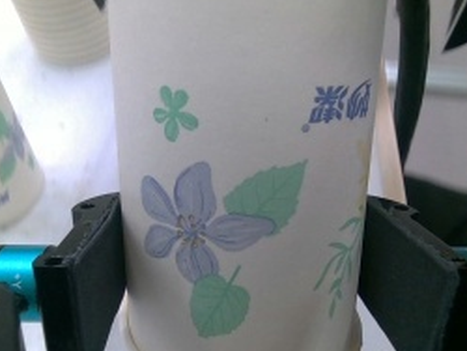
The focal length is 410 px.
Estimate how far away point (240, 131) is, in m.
0.068
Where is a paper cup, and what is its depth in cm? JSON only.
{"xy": [245, 70], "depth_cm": 6.4}
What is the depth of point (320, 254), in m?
0.079
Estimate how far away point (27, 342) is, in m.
0.182
